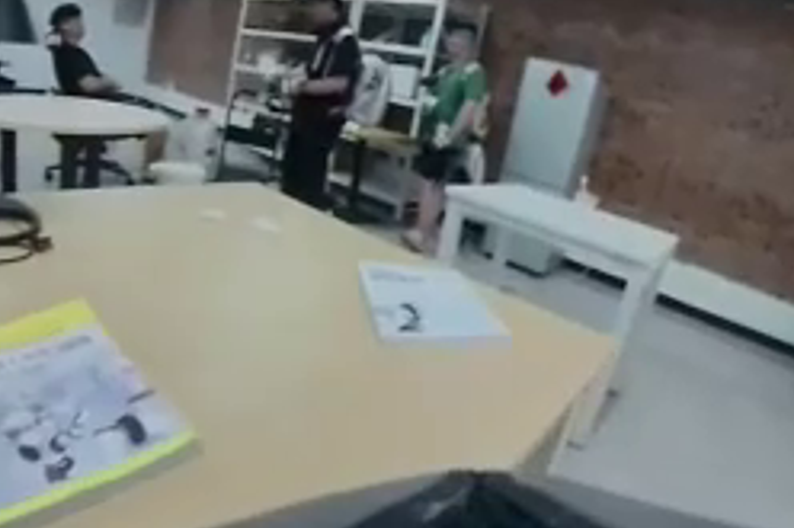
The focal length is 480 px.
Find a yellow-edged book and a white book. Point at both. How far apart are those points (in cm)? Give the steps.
Yellow-edged book: pixel (56, 414), depth ≈ 31.2 cm
White book: pixel (430, 302), depth ≈ 72.8 cm
Difference across the image ≈ 28.5 cm
Depth difference = 72.8 - 31.2 = 41.6 cm
Total distance = √(difference across the image² + depth difference²) = √(28.5² + 41.6²) = 50.4 cm
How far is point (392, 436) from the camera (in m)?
0.431
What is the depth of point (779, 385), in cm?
244.9
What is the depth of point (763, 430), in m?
1.963
